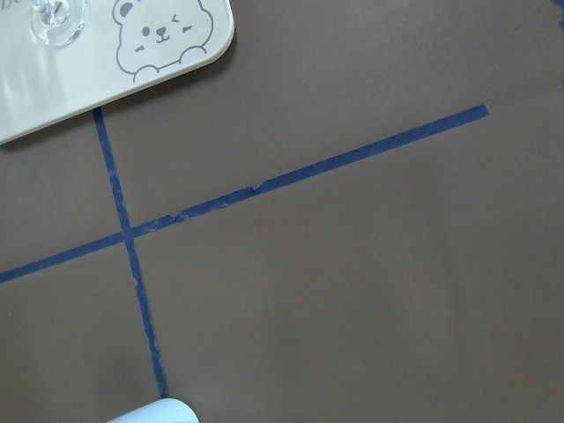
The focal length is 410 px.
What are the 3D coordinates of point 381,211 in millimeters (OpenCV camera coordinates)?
(78, 1, 325)

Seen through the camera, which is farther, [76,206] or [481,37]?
[76,206]

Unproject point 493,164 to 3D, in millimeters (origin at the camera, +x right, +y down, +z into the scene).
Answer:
(159, -34, 306)

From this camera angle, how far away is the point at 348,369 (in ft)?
1.059

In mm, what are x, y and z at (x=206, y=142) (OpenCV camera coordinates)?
(-69, -61, 367)

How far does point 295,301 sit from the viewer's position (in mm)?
337

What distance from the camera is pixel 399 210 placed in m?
0.321

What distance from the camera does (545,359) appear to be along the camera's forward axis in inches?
11.39

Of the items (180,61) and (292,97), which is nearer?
(292,97)

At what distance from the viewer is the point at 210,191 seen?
363 millimetres

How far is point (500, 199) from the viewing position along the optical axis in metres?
0.304

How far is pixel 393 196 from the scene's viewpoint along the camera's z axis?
0.323 metres

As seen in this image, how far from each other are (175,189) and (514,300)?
289 millimetres

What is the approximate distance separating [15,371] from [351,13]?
1.517 ft

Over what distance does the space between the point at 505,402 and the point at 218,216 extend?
0.867 feet

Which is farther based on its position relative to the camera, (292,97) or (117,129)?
(117,129)

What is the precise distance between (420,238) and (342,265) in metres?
0.065

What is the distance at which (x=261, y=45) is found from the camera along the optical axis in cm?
36.0

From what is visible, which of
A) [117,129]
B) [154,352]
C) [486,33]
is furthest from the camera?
[117,129]

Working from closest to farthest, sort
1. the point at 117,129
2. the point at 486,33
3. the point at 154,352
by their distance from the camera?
the point at 486,33
the point at 154,352
the point at 117,129

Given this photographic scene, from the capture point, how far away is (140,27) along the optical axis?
391 mm

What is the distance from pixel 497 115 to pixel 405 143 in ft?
0.227

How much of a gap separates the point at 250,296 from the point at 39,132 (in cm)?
27.7
